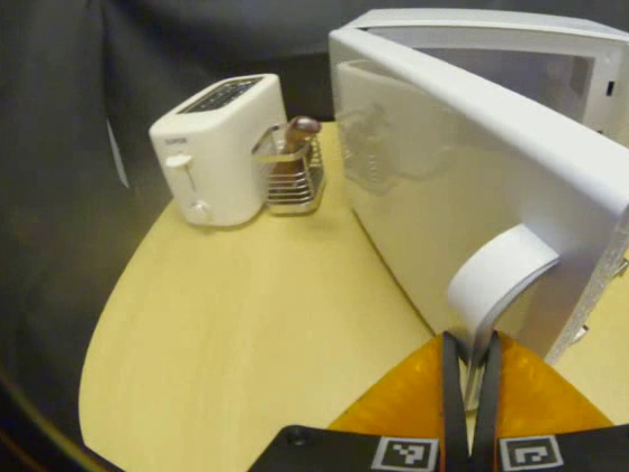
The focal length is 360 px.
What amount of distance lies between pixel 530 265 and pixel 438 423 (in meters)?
0.066

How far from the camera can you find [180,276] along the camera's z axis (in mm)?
471

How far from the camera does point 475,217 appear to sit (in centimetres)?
15.0

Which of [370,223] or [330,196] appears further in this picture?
[330,196]

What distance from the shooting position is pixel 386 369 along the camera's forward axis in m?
0.315

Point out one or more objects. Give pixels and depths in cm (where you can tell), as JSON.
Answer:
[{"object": "white box-shaped microwave oven", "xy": [582, 71], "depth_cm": 31.9}, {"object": "white toaster", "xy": [217, 149], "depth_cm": 43.9}, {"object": "white microwave oven door", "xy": [478, 188], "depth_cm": 13.8}, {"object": "wire rack", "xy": [295, 173]}, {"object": "pale wooden worktop", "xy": [231, 334], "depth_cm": 38.4}]

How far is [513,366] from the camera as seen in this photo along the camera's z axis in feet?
0.339

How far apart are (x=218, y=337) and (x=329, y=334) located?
12.9cm

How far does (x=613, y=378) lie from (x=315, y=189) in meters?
0.469

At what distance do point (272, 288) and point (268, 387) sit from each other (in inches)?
5.50

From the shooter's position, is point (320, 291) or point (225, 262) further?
point (225, 262)

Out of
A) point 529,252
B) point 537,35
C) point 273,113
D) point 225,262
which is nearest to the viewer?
point 529,252

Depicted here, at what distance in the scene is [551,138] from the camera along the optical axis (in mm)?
94

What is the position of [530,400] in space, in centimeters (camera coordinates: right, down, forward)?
(5.6, 5.9, 8.3)

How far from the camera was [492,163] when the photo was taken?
0.399 feet

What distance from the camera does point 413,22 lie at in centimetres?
30.3

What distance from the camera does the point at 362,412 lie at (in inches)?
3.89

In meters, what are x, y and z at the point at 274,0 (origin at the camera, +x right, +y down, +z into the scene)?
(-0.134, -0.495, 0.566)
